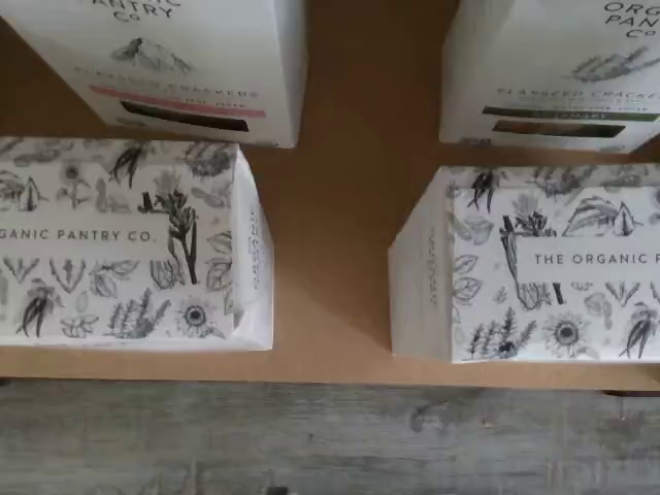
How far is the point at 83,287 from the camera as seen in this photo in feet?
0.630

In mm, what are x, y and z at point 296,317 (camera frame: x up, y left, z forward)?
(-35, 26, 376)

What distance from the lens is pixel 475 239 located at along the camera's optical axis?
0.197m

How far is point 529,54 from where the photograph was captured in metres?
0.275

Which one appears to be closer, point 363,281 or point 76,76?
point 76,76

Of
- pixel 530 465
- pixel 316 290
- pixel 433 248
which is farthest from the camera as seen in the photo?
pixel 530 465

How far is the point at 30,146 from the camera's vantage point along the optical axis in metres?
0.200

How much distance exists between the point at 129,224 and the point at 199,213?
2.2 centimetres

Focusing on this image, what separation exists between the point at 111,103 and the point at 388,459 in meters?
0.289

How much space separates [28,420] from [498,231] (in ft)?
1.209

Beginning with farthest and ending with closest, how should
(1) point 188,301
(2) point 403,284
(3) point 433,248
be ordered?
(2) point 403,284
(3) point 433,248
(1) point 188,301

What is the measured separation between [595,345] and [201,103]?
230mm

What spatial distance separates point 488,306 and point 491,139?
0.212 meters

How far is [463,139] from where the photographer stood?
0.383 meters

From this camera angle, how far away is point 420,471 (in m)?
0.432

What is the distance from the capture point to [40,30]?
0.870 ft

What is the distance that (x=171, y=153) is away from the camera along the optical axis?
19.9cm

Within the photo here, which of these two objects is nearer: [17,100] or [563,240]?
[563,240]

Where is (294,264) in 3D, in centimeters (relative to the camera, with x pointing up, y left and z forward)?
(-0.4, 2.7, 37.9)

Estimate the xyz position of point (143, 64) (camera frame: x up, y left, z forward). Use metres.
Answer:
(0.090, 0.091, 0.291)

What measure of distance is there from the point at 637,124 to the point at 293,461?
0.302 m

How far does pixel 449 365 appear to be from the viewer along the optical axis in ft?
1.233

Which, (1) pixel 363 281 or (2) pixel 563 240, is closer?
(2) pixel 563 240
